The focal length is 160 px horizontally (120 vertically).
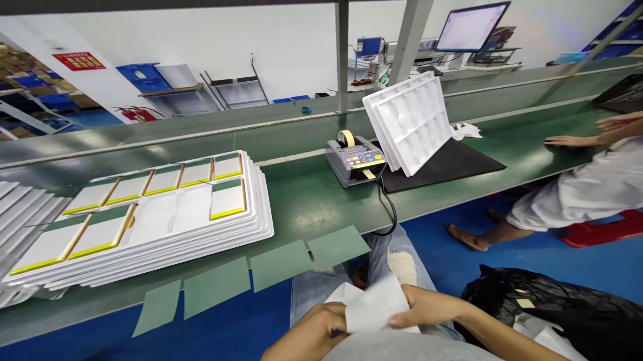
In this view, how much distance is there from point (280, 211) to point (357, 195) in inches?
9.09

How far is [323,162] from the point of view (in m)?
0.595

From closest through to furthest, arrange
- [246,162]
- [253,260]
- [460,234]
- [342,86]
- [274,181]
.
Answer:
[253,260] < [246,162] < [274,181] < [342,86] < [460,234]

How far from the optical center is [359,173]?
0.414m

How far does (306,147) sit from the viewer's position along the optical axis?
67.4 cm

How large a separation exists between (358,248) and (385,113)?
43.7 cm

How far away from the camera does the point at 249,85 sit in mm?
2716

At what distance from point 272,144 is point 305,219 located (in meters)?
0.499

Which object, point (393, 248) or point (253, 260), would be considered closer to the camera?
point (253, 260)

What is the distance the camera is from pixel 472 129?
0.722m

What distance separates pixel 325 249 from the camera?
352 millimetres

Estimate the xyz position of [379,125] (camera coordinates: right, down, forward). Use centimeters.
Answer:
(13.2, -18.7, 41.0)

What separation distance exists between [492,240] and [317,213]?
1.292 metres

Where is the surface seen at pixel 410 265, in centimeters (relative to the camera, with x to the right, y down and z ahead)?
(22.4, 31.4, 43.1)

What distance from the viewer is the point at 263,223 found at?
1.175ft

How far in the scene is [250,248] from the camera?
1.219ft

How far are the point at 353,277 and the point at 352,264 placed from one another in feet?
0.166

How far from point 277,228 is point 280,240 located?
40 mm

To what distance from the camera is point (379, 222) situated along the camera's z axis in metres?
0.401

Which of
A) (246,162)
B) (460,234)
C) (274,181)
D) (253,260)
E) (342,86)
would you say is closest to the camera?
(253,260)

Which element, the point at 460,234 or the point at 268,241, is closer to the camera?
the point at 268,241

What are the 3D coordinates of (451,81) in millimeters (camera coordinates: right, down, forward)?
(1332, -1414, 1710)
